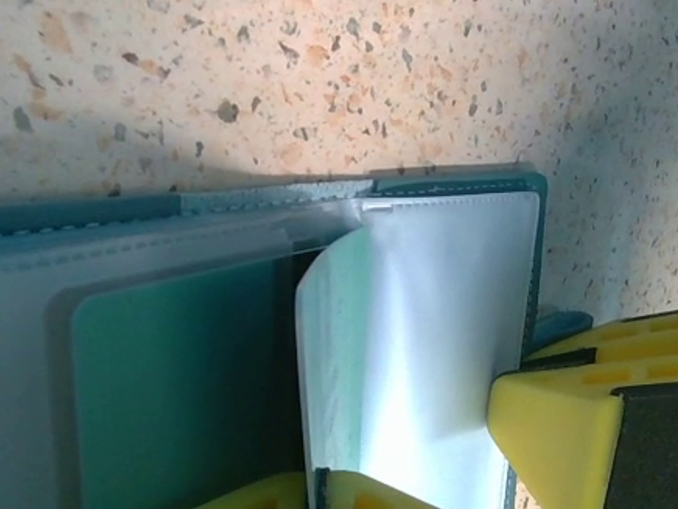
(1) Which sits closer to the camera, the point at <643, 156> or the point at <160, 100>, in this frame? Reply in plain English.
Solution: The point at <160, 100> is nearer.
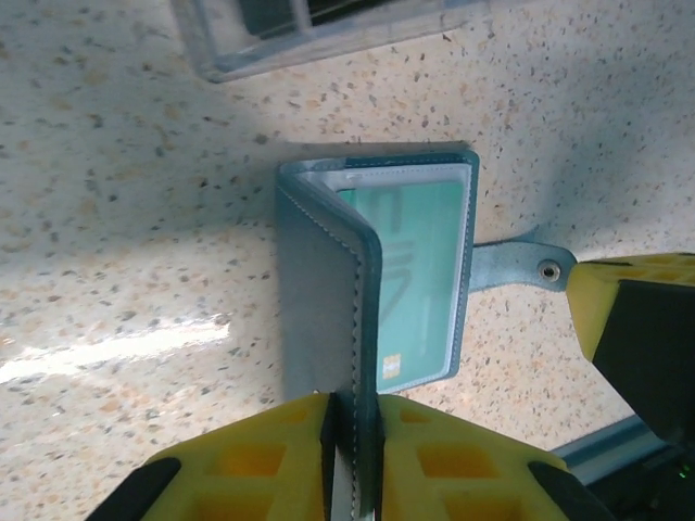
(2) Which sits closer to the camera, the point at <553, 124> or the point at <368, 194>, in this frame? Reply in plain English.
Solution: The point at <368, 194> is nearer.
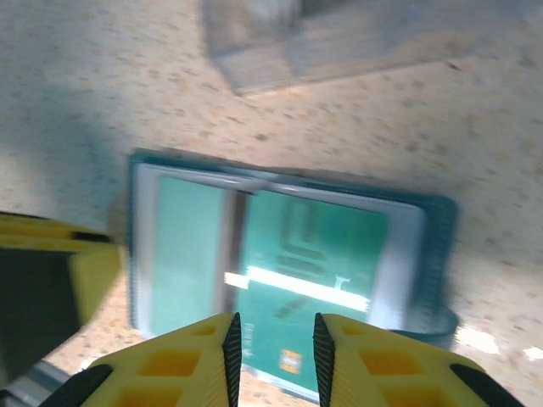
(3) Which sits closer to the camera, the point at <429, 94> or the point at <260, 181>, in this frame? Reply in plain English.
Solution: The point at <429, 94> is nearer.
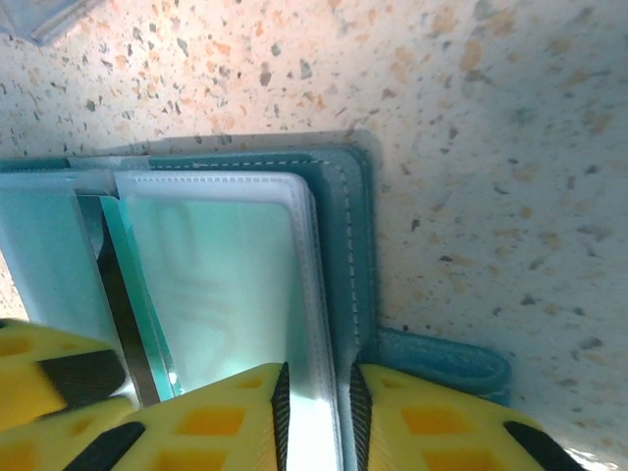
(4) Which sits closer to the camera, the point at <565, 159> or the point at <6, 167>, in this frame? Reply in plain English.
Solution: The point at <565, 159> is nearer.
